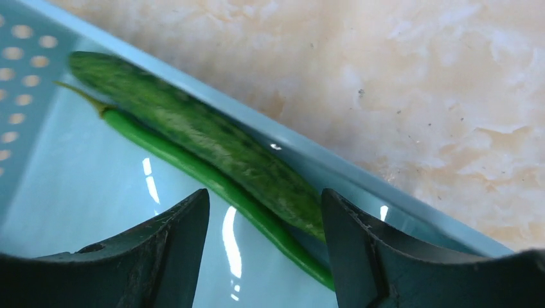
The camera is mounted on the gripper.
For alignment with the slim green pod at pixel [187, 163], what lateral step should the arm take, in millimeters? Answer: 50 mm to the left, more or less.
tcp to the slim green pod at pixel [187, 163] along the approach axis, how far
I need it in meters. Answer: I'd say 0.029 m.
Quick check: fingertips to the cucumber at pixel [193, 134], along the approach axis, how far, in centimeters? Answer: 3.2 cm along the approach axis.
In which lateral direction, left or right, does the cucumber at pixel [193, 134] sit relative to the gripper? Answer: Left, judging by the image.
